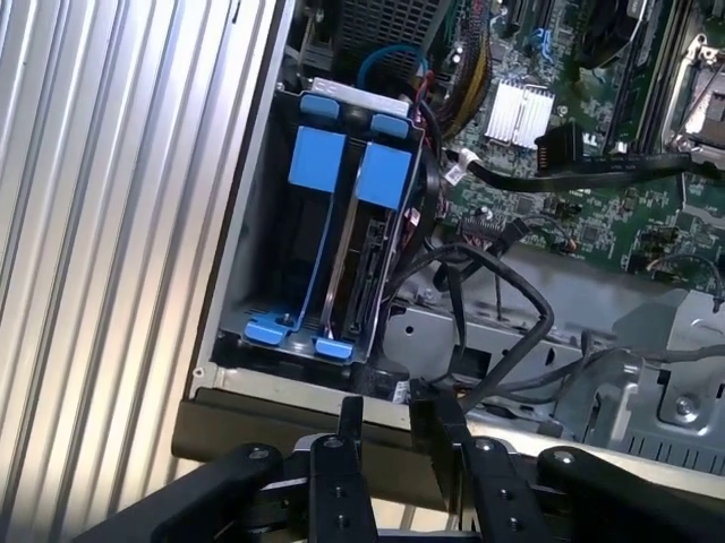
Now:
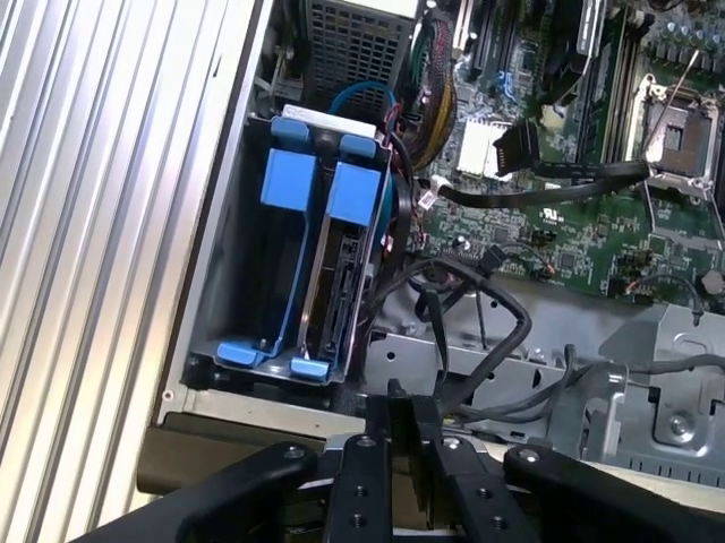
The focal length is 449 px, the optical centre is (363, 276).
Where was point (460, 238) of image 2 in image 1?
[483, 207]
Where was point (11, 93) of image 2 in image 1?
[22, 35]
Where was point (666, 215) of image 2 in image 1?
[698, 190]
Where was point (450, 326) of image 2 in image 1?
[466, 294]
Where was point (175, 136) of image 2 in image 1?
[193, 88]
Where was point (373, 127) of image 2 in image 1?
[405, 103]
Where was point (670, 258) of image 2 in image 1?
[695, 235]
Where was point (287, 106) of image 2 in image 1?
[317, 80]
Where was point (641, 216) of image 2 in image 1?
[672, 191]
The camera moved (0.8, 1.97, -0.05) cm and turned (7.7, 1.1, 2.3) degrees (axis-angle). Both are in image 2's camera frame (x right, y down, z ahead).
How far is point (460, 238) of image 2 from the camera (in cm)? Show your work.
Match in image 1: (483, 207)
Lens distortion: small
Without the rotation = (483, 207) rotated by (-7.7, -1.1, -2.3) degrees = (471, 264)
Disparity in y = 264 − 238 = 26 px
Pixels from centre = 264 − 276 = -12 px
Depth = (focal length × move down − pixels from centre × move ahead) ÷ disparity = (449 × 1.97 − (-12) × (-0.05)) ÷ 26 = (884.53 − 0.6) ÷ 26 = 883.93 ÷ 26 = 34.0 cm
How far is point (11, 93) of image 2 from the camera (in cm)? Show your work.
Match in image 1: (22, 35)
Lens distortion: small
Without the rotation = (22, 35) rotated by (-7.7, -1.1, -2.3) degrees = (21, 118)
Disparity in y = 118 − 93 = 25 px
Pixels from centre = 118 − 276 = -158 px
Depth = (focal length × move down − pixels from centre × move ahead) ÷ disparity = (449 × 1.97 − (-158) × (-0.05)) ÷ 25 = (884.53 − 7.9) ÷ 25 = 876.63 ÷ 25 = 35.1 cm
